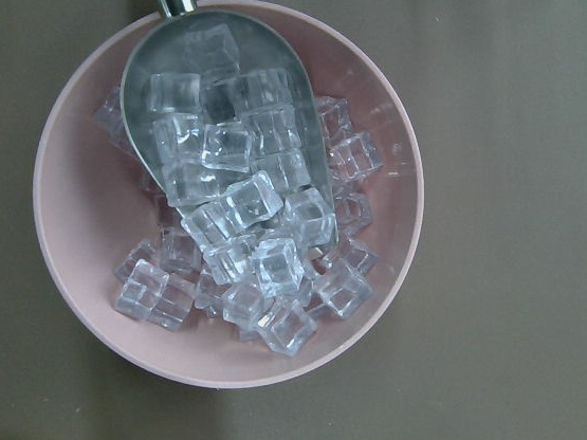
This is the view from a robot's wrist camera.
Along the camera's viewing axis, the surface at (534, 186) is 353mm out.
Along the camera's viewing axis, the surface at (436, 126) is 351mm out.
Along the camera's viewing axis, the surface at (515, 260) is 353mm out.
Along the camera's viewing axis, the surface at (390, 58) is 350mm out.
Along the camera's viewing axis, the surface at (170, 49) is 247mm out.
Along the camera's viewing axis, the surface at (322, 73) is 291mm out.
